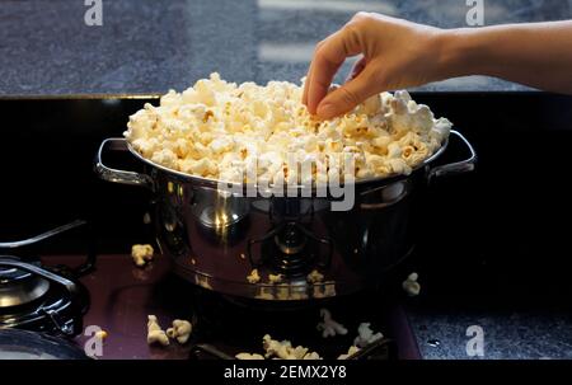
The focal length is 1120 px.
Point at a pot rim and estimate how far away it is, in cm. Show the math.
Location: (298, 187)
Endpoints: (132, 154), (445, 149)
Span in pixels = sqrt((445 - 132)**2 + (154 - 149)**2) = 313 px
Physical span ~ 25.6 cm
Distance = focal length * physical span / span in pixels = 1120 * 25.6 / 313 = 91.6 cm
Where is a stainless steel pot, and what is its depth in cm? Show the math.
Location: (282, 230)
Endpoints: (99, 177), (412, 234)
Span in pixels = sqrt((412 - 99)**2 + (234 - 177)**2) = 318 px
Physical span ~ 27.2 cm
Distance = focal length * physical span / span in pixels = 1120 * 27.2 / 318 = 95.8 cm
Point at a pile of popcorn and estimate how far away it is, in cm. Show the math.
Location: (282, 134)
Endpoints: (127, 131), (442, 139)
Span in pixels = sqrt((442 - 127)**2 + (139 - 131)**2) = 315 px
Physical span ~ 27.8 cm
Distance = focal length * physical span / span in pixels = 1120 * 27.8 / 315 = 98.8 cm
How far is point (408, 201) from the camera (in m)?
0.977
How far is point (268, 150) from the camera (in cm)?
97.7
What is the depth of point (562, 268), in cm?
113.4
